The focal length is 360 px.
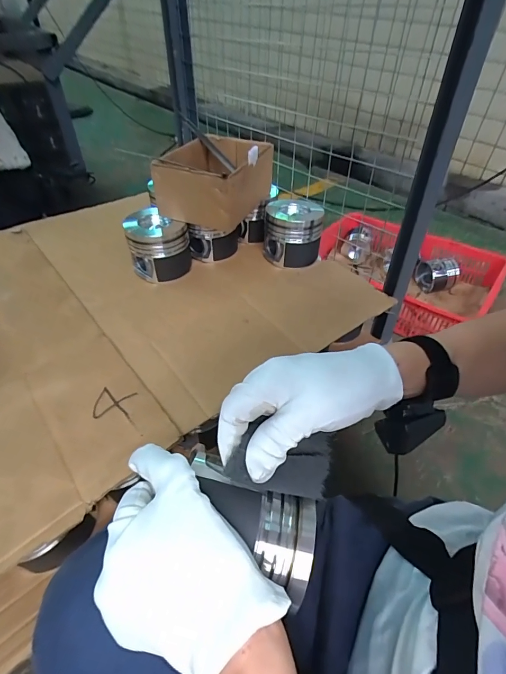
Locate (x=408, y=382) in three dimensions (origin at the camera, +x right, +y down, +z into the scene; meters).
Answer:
(0.132, 0.039, 0.303)

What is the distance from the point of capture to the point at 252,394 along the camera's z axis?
0.852 ft

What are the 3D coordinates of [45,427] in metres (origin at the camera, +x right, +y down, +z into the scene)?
(-0.257, 0.112, 0.441)

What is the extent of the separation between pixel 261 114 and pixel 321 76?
22.3cm

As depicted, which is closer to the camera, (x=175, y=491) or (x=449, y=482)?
(x=175, y=491)

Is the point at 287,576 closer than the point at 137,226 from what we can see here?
Yes

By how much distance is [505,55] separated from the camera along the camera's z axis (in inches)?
60.86

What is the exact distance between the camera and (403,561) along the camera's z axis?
0.31m

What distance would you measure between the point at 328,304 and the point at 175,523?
0.49 m

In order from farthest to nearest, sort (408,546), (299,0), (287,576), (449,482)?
1. (449,482)
2. (299,0)
3. (408,546)
4. (287,576)

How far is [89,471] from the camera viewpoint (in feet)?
1.33

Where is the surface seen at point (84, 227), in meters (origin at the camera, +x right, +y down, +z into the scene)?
(-0.384, -0.250, 0.815)

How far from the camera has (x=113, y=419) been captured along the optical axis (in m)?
0.45

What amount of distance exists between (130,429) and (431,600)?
13.46 inches

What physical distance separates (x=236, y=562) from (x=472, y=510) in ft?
0.99

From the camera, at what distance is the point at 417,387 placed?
30.4 cm

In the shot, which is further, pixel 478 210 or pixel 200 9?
pixel 200 9

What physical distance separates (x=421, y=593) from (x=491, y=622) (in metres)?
0.08

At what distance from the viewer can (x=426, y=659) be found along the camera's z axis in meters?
0.23

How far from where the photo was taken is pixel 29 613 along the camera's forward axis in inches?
15.92

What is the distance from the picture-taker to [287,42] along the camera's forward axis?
0.48 metres

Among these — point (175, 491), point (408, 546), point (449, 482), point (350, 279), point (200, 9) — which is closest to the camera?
point (175, 491)

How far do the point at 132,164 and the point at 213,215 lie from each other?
1.65 meters
